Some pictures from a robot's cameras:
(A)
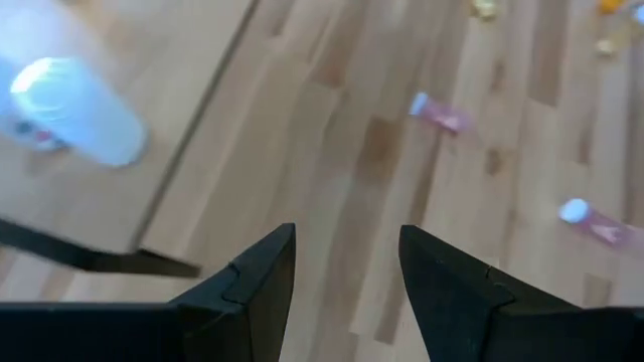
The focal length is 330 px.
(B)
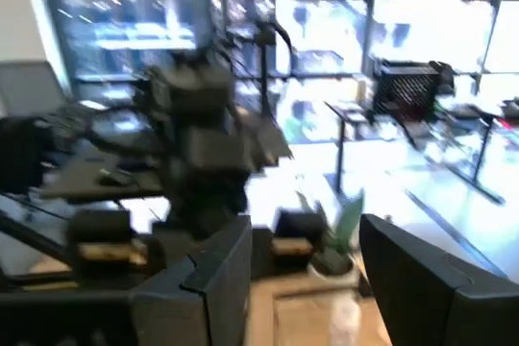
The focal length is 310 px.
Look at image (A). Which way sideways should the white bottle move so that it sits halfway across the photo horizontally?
right

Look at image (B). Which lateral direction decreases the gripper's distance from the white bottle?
right

